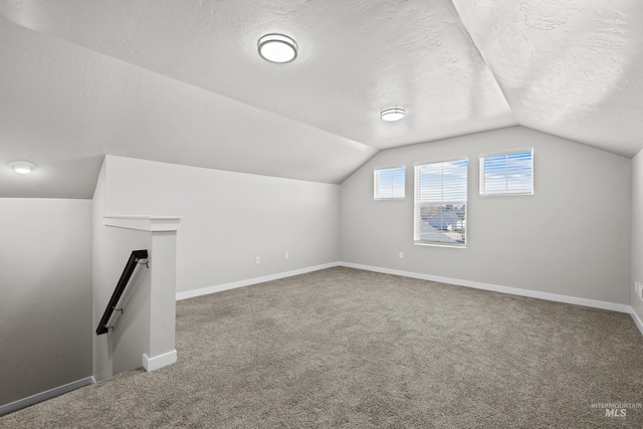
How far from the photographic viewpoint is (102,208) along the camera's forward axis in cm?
351

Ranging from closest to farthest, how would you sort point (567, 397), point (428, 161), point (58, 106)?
point (567, 397)
point (58, 106)
point (428, 161)

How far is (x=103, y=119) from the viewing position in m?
2.95

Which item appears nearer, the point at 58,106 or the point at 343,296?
the point at 58,106

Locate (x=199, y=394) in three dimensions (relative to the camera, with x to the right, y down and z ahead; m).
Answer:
(-0.80, 1.18, 1.90)

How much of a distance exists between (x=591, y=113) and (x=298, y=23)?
8.97 ft

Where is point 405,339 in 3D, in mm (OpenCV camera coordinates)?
(805, 1195, 2785)

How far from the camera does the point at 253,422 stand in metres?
1.65

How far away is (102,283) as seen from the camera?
3576 mm

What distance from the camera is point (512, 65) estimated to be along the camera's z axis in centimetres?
229

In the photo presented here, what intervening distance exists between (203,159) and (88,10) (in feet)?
7.71

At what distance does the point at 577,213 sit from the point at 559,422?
124 inches

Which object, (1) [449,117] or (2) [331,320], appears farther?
(1) [449,117]

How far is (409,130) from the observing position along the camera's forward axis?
14.7ft

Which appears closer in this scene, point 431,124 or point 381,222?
point 431,124

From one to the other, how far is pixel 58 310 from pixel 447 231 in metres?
5.92

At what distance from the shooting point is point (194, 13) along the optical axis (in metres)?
1.87

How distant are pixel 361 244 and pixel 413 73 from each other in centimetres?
398

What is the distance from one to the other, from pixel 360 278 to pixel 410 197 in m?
1.78

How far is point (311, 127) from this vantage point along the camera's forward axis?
4289mm

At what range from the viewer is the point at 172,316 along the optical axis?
7.63ft

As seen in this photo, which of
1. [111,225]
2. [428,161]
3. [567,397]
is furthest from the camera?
[428,161]

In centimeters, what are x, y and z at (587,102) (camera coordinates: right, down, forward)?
(227, -95, 248)
